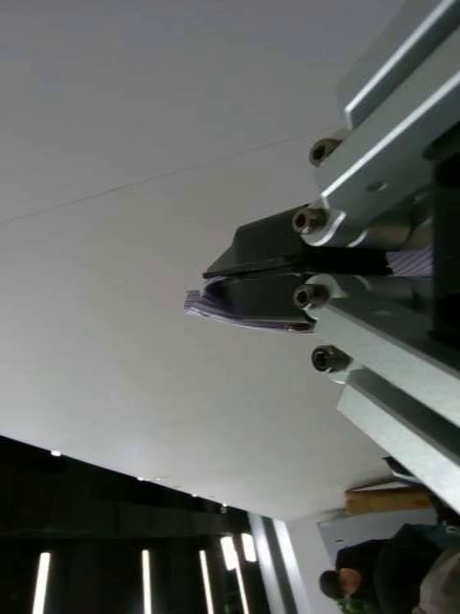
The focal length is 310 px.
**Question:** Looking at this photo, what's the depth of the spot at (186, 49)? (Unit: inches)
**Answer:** 17.6

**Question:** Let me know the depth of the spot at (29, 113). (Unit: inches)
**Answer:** 19.7

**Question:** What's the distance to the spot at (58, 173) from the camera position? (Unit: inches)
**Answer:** 22.6

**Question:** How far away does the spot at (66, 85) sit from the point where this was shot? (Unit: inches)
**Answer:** 18.5

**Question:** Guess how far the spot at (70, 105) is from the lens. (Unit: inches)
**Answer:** 19.3

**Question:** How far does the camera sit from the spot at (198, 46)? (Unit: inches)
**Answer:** 17.6

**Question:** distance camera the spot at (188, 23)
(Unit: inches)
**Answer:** 16.8

